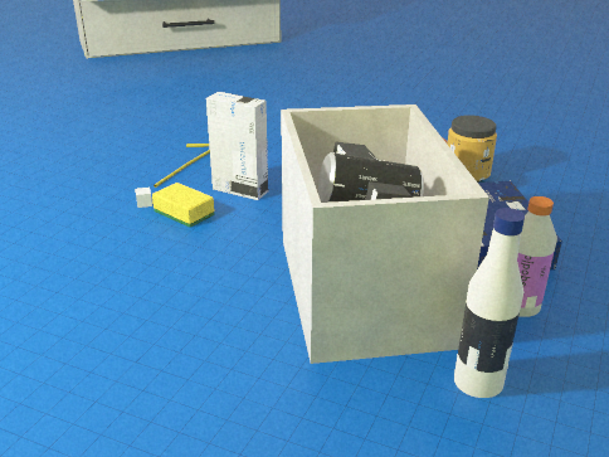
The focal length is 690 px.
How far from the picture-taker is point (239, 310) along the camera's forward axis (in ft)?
3.116

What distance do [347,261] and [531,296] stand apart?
0.297m

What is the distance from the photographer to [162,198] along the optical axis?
116.2 cm

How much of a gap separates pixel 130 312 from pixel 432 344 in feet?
1.340

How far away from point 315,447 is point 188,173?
720 millimetres

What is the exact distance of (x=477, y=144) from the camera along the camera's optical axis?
1.256m

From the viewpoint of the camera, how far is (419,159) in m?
0.986

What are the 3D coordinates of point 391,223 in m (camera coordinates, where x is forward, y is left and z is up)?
(0.768, -0.097, 0.006)

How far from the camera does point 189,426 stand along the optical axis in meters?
0.763

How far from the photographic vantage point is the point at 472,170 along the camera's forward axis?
1.283m

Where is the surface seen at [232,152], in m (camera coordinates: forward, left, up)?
(1.208, 0.125, 0.130)

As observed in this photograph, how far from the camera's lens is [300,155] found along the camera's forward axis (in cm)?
86.3

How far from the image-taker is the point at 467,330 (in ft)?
2.539

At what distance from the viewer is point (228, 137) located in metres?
1.197

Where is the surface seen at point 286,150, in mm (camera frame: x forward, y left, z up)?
(971, 26, 109)
